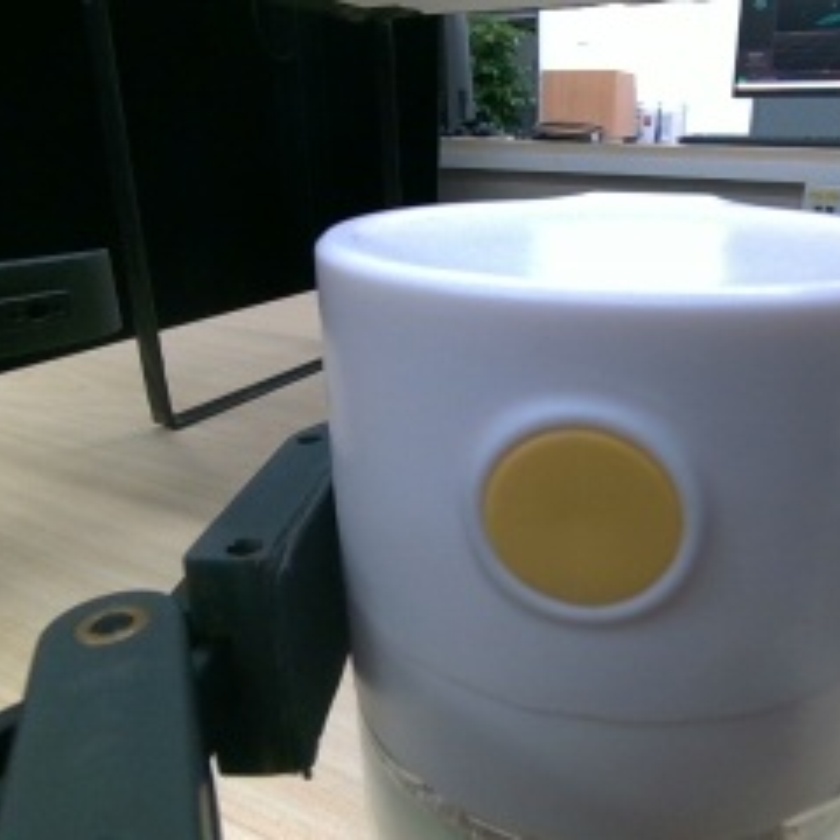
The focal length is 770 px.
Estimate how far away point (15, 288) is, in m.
0.230
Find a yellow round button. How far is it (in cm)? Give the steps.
Position in the image: (582, 512)
Opposite edges: (484, 516), (680, 516)
Size in the image = 680 - 484 = 196 px
Real size ≈ 1.6 cm
Distance = focal length * real size / size in the image = 770 * 1.6 / 196 = 6.3 cm
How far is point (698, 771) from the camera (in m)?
0.068
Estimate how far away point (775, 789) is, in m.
0.071
